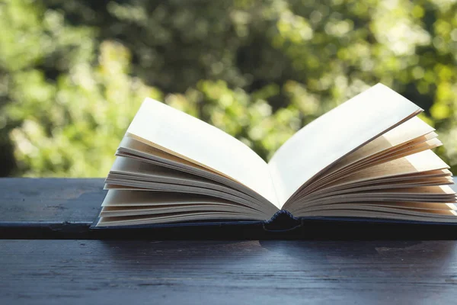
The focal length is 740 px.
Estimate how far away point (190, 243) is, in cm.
57.3
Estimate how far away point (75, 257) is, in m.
0.56
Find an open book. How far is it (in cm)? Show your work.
Pixel: (292, 181)
Edge pixels: (109, 175), (444, 163)
Size in pixels = sqrt((444 - 109)**2 + (175 - 163)**2) = 335 px
Real size ~ 26.0 cm
Depth = focal length * real size / size in pixels = 740 * 26.0 / 335 = 57.4 cm
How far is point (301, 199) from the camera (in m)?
0.57
